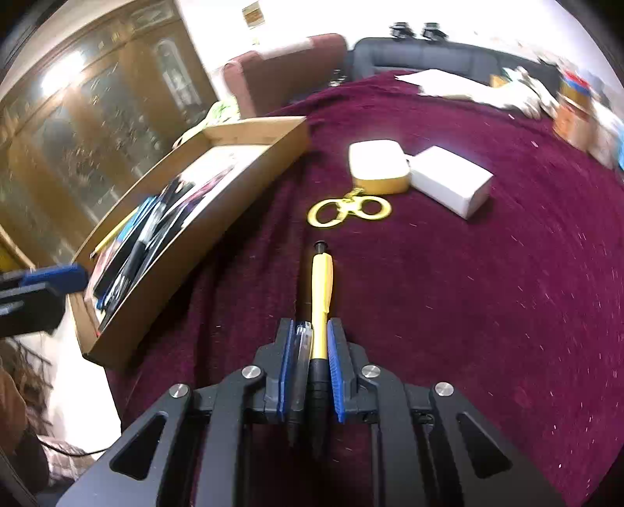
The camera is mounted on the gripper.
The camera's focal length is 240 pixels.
the spot at pixel (414, 337) camera depth ... 0.12m.
distance the spot at pixel (172, 93) to the spot at pixel (271, 244) ... 3.24m.
the spot at pixel (172, 93) distance from lens ... 2.03m.
dist the spot at pixel (261, 95) to the spot at pixel (171, 335) ... 1.38m.
the spot at pixel (271, 244) depth beyond the spot at pixel (311, 386) ... 0.08m.
estimated depth of the spot at pixel (403, 350) ... 0.11m.
